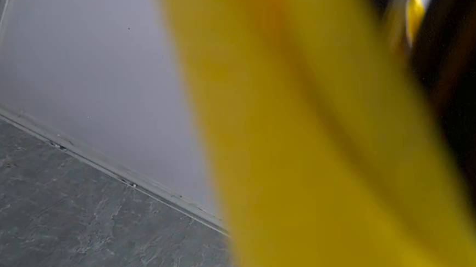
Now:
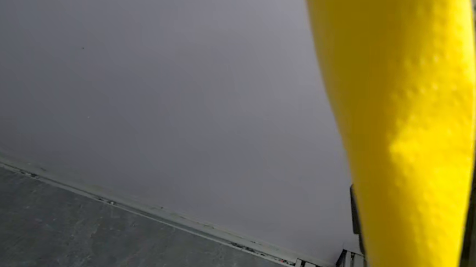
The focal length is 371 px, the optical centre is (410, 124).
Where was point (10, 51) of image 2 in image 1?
[58, 23]
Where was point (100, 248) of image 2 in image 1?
[120, 231]
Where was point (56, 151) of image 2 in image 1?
[87, 126]
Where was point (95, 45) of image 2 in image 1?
[141, 27]
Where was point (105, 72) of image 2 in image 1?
[147, 55]
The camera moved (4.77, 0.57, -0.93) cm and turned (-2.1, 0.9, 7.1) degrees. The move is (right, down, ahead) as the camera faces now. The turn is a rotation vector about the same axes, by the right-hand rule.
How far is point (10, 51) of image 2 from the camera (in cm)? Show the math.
Same point in image 1: (58, 23)
Lens distortion: small, but non-square pixels can throw off triangulation
Depth ≈ 58.1 cm
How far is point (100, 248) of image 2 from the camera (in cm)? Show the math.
Same point in image 1: (120, 231)
Lens distortion: small, but non-square pixels can throw off triangulation
Depth ≈ 54.4 cm
